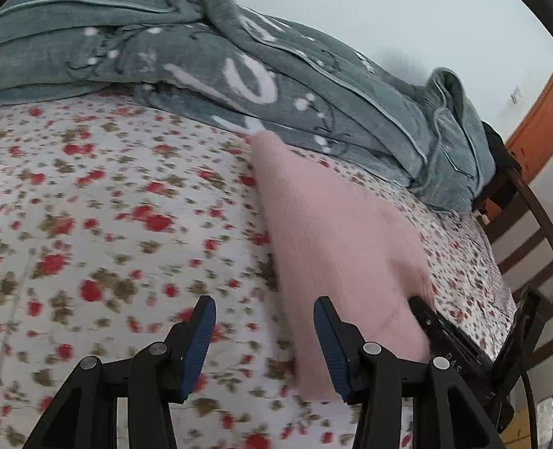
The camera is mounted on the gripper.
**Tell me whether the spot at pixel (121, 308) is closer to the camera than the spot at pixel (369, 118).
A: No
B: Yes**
B

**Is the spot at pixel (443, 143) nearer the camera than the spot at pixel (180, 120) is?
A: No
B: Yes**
A

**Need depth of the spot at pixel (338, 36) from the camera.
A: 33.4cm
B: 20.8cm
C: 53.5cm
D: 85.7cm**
C

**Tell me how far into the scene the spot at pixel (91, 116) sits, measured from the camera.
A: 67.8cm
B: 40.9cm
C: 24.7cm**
C

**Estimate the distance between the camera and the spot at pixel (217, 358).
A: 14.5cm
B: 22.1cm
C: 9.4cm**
A

